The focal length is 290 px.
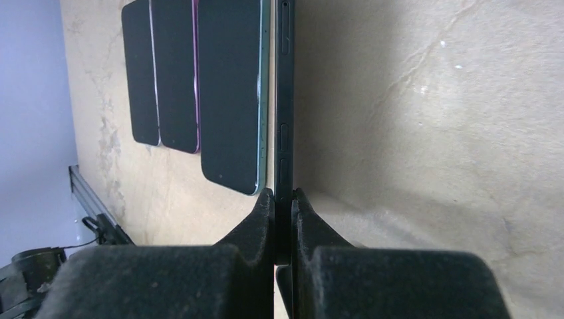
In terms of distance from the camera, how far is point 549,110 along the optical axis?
102mm

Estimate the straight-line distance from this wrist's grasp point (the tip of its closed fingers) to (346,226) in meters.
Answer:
0.047

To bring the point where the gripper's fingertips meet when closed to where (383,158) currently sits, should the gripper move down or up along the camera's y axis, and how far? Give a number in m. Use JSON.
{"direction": "up", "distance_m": 0.018}

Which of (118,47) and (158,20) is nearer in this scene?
(158,20)

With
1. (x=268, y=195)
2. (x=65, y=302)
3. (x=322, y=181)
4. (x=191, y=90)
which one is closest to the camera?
(x=65, y=302)

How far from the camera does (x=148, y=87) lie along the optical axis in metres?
0.292

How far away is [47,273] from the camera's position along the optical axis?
0.377 meters

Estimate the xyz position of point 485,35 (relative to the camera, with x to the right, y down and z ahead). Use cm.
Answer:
(7.6, -5.0, 11.0)

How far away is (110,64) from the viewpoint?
37.7 centimetres

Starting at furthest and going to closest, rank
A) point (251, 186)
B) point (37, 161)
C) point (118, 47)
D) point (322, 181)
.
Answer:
point (37, 161) → point (118, 47) → point (251, 186) → point (322, 181)

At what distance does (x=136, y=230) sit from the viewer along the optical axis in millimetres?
423

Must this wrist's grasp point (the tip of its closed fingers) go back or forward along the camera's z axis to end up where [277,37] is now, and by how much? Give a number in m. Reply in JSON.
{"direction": "back", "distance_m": 0.040}

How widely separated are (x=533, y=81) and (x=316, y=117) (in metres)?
0.099

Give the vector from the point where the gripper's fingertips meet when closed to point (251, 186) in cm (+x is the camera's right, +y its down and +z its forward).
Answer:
(-2.4, 0.1, 5.7)

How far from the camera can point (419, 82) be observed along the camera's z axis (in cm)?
12.9

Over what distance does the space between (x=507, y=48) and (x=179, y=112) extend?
237mm

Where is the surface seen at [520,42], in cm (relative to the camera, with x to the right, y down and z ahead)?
(8.5, -4.4, 10.4)

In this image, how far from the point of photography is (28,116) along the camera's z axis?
537mm

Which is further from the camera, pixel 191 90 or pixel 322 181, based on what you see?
pixel 191 90

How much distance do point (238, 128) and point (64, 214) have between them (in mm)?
664

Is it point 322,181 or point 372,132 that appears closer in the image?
point 372,132

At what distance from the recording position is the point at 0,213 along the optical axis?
0.566m

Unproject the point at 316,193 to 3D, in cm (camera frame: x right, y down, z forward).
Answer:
(1.8, 1.8, 18.1)

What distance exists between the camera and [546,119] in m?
0.103

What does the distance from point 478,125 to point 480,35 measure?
0.035 m

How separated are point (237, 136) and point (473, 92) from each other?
14.5 cm

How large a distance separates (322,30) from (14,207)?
727mm
